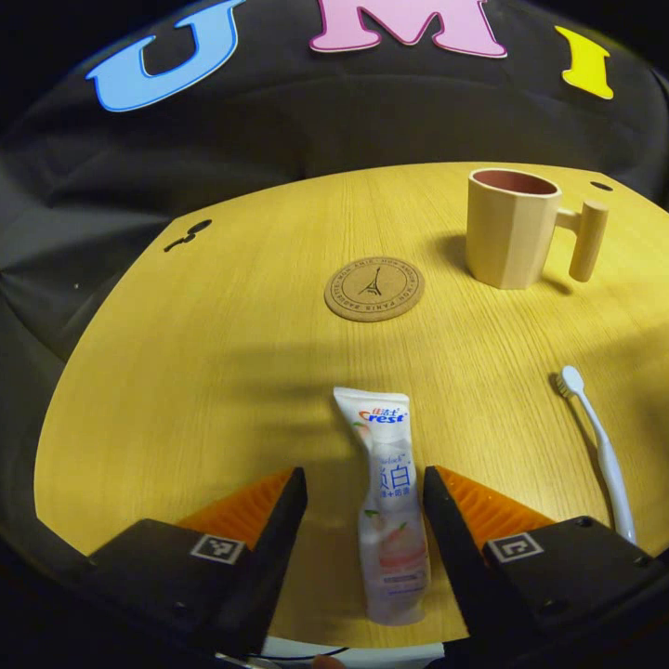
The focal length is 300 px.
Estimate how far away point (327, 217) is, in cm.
38.8
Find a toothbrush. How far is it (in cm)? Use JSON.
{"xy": [570, 384], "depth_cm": 16.4}
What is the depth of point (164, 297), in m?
0.331
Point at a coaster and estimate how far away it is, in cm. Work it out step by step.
Position in the image: (375, 286)
Edges: (325, 289), (423, 289)
Size in the image = 423 - 325 = 98 px
Real size ≈ 9.1 cm
Distance from the camera = focal length * real size / size in the image = 300 * 9.1 / 98 = 27.9 cm
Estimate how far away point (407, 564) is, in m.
0.104
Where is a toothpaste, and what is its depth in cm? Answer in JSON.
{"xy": [396, 568], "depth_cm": 10.3}
